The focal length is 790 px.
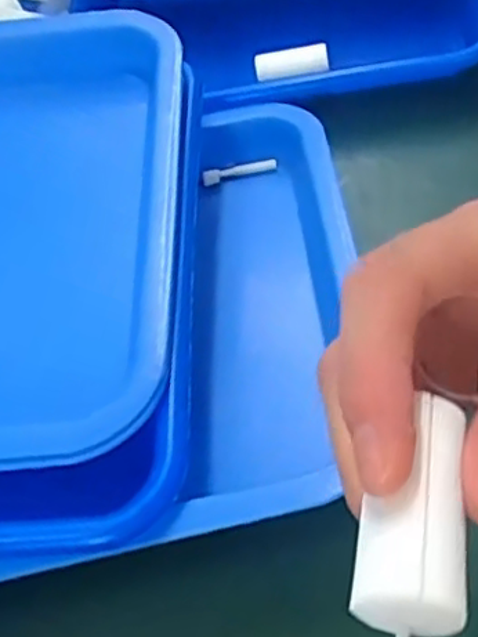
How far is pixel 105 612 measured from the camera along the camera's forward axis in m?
0.319

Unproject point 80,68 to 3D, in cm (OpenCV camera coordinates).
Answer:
(-7.9, -12.7, 39.0)

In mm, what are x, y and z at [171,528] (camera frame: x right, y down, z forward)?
(-22, 68, 274)

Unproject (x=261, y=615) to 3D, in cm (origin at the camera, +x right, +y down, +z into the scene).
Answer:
(0.9, 10.6, 30.1)

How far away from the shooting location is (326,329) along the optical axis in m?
0.339

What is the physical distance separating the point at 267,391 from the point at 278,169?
0.131 meters

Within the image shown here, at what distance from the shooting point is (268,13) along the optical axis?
0.464 m

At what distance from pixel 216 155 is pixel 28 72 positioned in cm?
10.3

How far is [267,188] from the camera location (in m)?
0.409

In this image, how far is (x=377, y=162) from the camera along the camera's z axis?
40.1 cm

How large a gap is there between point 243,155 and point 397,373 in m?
0.276

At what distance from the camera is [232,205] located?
0.408m

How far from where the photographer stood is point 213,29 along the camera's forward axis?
476 mm

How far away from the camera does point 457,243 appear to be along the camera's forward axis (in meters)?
0.167

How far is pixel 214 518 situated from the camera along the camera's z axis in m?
0.273
